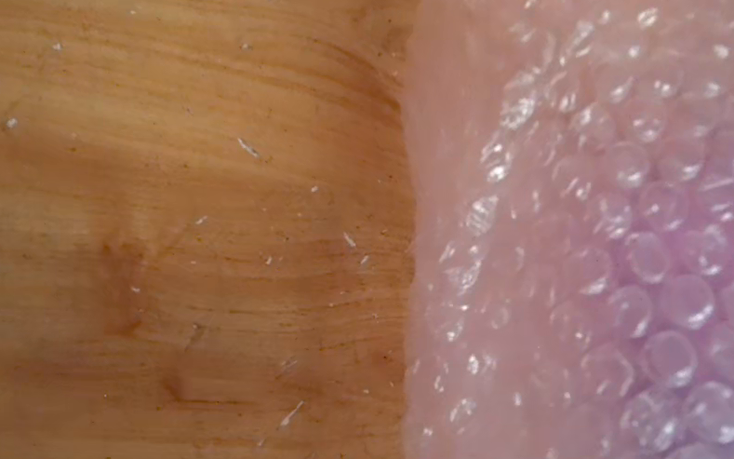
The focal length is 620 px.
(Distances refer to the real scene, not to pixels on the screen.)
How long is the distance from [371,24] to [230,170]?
70 mm

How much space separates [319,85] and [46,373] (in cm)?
11.1

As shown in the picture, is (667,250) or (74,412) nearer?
(667,250)

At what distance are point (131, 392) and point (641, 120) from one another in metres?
0.138

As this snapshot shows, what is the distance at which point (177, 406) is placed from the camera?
167mm

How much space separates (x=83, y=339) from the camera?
0.165 metres

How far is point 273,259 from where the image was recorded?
18.6 cm

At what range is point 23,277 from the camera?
0.166 metres

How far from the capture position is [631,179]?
128 millimetres

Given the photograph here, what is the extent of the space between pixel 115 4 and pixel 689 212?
6.45 inches

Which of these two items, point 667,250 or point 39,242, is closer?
point 667,250

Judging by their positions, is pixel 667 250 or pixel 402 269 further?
pixel 402 269

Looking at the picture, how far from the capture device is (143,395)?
0.541 feet

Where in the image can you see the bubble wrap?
(618, 353)

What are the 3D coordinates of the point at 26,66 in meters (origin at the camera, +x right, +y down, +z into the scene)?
(-0.090, -0.039, 0.182)

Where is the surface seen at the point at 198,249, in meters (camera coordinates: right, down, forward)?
(-0.046, 0.006, 0.181)

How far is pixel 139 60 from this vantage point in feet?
0.628

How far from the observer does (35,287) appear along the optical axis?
0.166m
